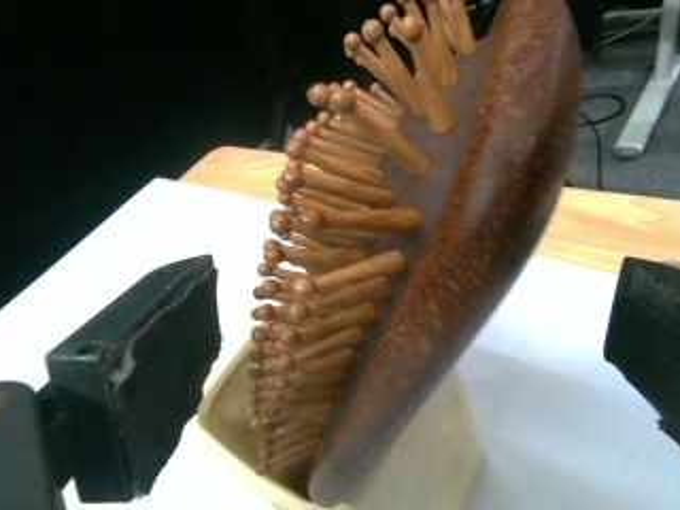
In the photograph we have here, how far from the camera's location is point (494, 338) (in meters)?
0.274

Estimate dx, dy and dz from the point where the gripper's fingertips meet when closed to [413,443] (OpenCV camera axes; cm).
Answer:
(0.9, 5.6, 4.0)

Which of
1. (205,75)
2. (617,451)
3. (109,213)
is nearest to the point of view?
(617,451)

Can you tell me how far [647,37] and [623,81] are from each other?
284 millimetres

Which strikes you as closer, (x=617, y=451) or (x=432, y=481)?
(x=432, y=481)

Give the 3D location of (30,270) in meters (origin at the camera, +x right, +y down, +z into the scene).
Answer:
(-0.713, 0.037, 1.102)

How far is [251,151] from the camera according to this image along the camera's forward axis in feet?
1.934

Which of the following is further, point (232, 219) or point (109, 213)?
point (109, 213)

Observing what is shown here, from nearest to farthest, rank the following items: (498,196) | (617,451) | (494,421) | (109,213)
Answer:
(498,196) → (617,451) → (494,421) → (109,213)

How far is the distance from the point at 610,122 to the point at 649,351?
149.2 centimetres

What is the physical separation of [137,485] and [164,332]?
2.2cm

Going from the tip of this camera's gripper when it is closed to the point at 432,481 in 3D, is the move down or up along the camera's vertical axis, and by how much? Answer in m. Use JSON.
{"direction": "down", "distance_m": 0.079}

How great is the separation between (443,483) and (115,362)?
0.158 meters

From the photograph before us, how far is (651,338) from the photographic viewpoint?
77mm

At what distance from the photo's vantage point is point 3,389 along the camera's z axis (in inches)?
2.49

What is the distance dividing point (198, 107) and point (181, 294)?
55.65 inches

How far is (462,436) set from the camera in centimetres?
19.1

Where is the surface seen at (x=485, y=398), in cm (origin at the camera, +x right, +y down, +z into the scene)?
(8.0, 7.9, 25.1)

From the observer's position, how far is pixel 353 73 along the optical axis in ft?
4.444

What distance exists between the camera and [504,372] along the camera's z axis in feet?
0.842

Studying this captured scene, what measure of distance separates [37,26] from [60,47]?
5.5 cm

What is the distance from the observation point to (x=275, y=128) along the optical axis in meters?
1.541

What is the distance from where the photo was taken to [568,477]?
211 mm

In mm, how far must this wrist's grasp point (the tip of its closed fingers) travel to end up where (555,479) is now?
166

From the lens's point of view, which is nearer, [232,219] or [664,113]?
[232,219]

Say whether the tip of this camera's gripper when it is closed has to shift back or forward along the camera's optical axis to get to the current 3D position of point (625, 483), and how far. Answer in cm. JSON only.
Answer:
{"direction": "forward", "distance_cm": 8.9}

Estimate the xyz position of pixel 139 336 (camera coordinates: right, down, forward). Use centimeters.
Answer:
(-2.9, 1.2, 6.7)
